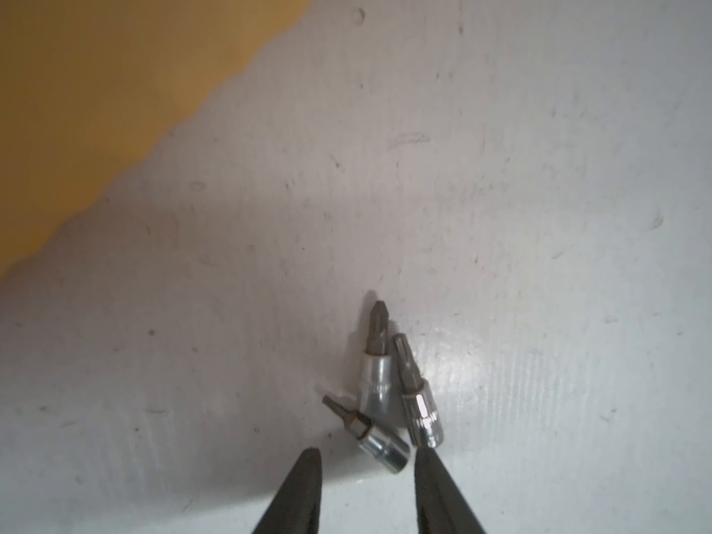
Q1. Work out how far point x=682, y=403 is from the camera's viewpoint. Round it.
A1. The camera is 13 centimeters from point x=682, y=403.

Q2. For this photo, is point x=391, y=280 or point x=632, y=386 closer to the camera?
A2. It looks like point x=391, y=280 is nearer.

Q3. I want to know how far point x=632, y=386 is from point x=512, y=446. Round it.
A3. Approximately 6 centimeters.

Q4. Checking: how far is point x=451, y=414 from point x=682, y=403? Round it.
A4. Roughly 11 centimeters.

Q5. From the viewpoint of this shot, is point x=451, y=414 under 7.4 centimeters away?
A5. No

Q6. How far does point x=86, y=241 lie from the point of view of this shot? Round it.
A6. About 8 centimeters from the camera.

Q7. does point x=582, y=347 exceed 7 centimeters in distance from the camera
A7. Yes

